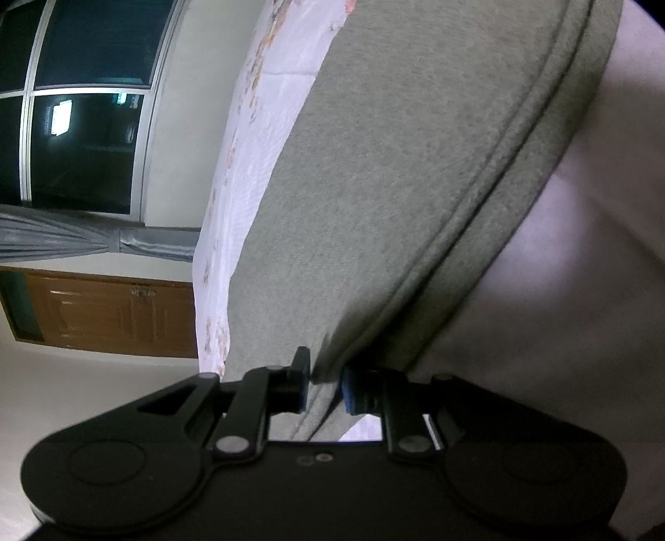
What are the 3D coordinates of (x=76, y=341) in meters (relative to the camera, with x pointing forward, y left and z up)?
(1.867, 2.038, -0.468)

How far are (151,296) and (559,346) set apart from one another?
2227mm

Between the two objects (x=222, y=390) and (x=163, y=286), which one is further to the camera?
(x=163, y=286)

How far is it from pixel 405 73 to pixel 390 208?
62 mm

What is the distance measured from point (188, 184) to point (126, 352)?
1514 mm

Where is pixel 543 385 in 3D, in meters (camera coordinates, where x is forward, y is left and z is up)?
(0.064, -0.057, -0.027)

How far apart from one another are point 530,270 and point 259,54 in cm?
71.0

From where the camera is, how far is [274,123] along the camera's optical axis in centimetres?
31.9

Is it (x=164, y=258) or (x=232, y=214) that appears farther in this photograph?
(x=164, y=258)

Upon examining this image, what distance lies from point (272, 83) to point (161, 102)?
1.369 metres

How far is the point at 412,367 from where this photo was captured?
108 mm

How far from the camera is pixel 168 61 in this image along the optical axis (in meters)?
1.125

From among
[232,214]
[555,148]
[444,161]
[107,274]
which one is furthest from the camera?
[107,274]

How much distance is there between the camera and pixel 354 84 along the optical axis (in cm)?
13.9

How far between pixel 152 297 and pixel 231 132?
1593 millimetres

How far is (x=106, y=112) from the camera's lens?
118.8cm

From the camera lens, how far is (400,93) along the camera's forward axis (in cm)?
11.1

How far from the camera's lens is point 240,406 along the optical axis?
2.86 inches

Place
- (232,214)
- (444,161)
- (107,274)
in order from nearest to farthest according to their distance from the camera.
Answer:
1. (444,161)
2. (232,214)
3. (107,274)

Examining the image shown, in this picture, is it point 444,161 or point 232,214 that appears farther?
point 232,214

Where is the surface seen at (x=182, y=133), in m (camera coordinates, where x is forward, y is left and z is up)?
(1.388, 0.777, 0.803)

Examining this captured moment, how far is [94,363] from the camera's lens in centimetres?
199.9

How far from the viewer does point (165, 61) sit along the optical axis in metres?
1.116
